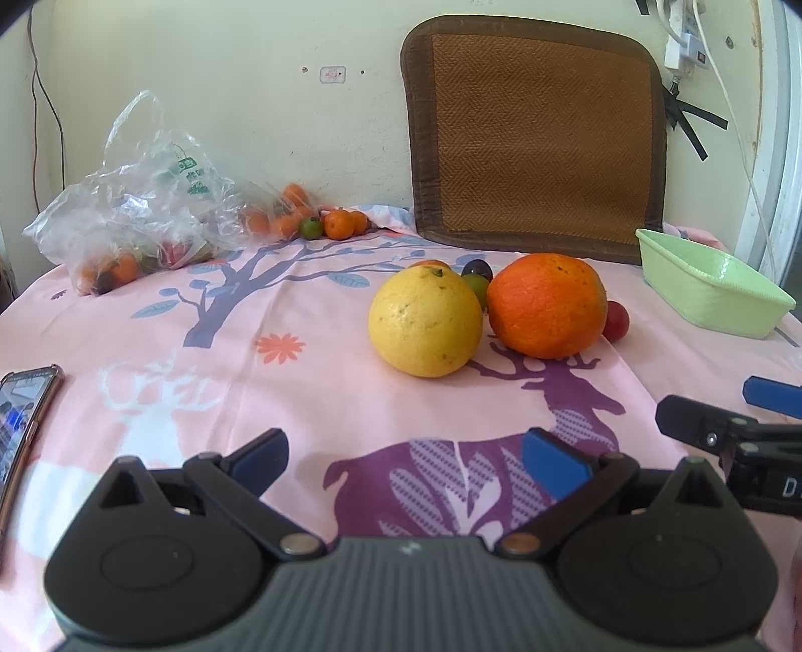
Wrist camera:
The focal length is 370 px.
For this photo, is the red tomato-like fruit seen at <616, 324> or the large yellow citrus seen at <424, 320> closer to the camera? The large yellow citrus
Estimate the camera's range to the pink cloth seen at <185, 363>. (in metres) 0.208 m
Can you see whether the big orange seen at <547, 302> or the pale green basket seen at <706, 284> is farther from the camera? The pale green basket
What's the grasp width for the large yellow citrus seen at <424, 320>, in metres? 0.060 m
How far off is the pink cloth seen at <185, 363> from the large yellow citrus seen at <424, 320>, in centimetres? 15.5 cm
